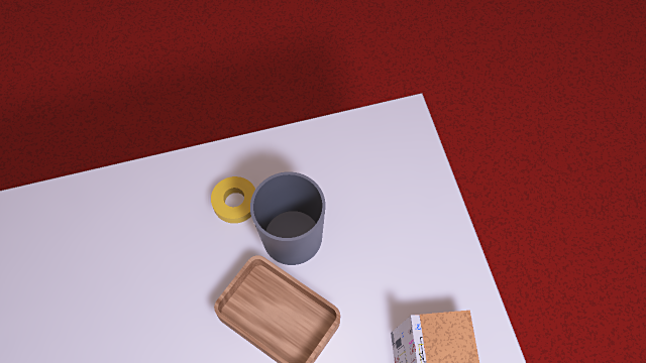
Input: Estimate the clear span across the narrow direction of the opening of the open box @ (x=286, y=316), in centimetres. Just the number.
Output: 9.4
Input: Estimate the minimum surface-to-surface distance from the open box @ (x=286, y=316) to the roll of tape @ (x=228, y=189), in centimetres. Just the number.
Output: 7.1
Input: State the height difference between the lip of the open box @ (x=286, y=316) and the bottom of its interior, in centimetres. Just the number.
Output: 2.9
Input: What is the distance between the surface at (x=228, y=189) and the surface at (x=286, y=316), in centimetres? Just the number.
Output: 21.3
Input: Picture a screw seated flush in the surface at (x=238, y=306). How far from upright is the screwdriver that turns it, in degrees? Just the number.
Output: 0
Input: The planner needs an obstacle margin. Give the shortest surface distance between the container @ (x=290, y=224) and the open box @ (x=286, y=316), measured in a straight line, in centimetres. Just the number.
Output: 1.1
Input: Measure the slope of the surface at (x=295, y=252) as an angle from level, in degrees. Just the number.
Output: 87
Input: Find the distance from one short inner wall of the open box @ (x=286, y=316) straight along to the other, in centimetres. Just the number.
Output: 14.5
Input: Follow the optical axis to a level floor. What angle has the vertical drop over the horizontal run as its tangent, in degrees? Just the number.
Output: 65
